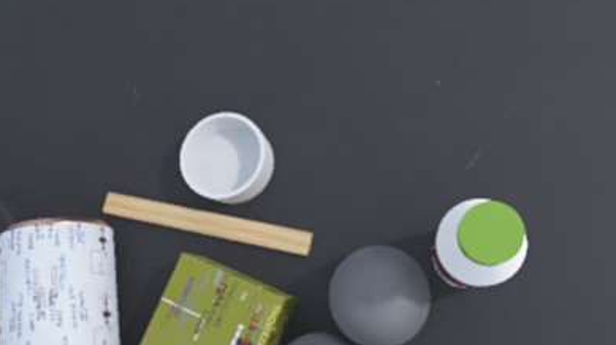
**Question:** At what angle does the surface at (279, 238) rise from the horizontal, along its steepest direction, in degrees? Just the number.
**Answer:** 1

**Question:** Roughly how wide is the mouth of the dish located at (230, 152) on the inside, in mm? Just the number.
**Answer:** 62

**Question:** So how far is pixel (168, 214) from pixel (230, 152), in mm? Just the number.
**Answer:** 70

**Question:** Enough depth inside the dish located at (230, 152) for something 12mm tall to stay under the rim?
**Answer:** Yes.

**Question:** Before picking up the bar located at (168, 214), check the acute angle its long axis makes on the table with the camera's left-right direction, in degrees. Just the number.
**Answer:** 13

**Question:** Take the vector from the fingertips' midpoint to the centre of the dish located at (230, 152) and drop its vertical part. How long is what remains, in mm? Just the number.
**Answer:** 182

